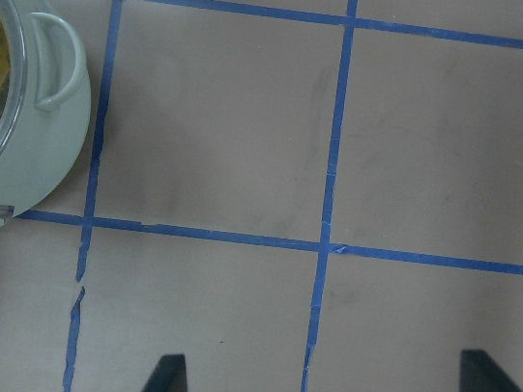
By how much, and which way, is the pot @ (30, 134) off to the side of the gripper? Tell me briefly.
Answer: 21.3 cm to the left or so.
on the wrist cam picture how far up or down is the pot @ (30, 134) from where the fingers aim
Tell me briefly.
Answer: About 8.9 cm up.
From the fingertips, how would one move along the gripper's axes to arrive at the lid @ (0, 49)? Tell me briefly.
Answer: 27.8 cm to the left, 17.0 cm up and 26.6 cm forward in the gripper frame.
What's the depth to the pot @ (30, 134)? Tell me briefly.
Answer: Looks like 34.8 cm.
